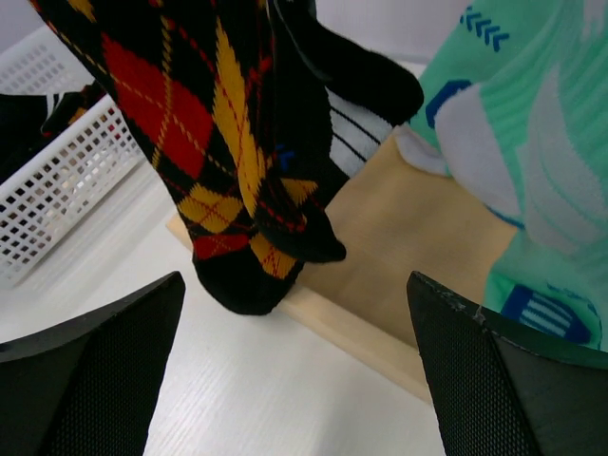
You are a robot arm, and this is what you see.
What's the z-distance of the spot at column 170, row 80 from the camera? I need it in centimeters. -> 10.6 cm.
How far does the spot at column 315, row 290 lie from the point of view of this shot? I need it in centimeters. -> 31.2 cm.
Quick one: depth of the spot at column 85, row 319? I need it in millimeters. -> 96 mm.
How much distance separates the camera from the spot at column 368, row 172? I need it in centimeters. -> 36.9 cm.
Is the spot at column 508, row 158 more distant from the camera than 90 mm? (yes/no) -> Yes.
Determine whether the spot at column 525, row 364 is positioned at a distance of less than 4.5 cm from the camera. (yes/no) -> No.
